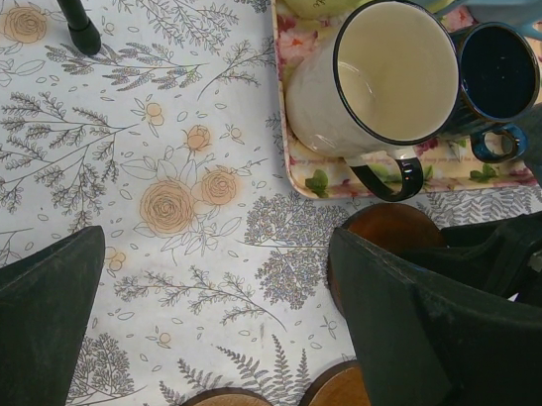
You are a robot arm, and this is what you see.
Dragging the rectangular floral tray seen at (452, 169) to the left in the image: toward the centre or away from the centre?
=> toward the centre
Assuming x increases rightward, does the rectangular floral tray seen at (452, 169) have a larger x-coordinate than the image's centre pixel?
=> yes
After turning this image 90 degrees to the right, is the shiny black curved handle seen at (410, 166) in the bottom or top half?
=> bottom
